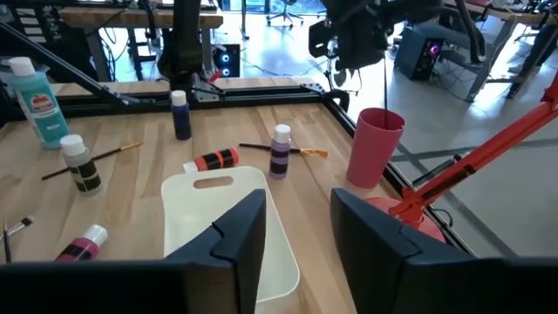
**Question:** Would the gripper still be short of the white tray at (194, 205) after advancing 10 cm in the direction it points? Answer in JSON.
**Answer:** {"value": true}

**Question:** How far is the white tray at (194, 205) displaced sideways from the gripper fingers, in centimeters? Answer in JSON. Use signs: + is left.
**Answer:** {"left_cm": 13.4}

